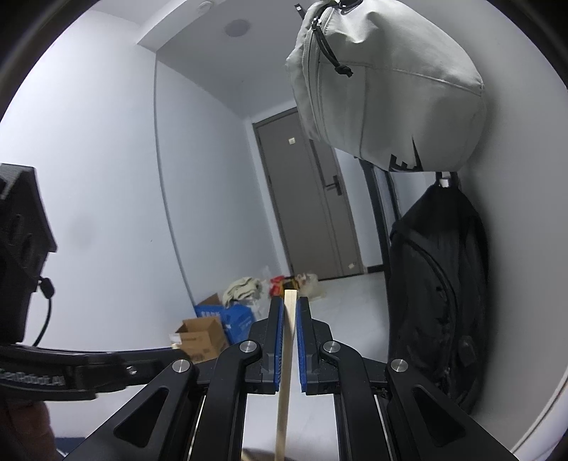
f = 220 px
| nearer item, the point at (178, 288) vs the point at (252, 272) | the point at (178, 288) |
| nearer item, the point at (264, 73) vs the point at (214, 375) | the point at (214, 375) |
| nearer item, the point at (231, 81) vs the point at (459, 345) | the point at (459, 345) |
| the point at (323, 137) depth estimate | 24cm |
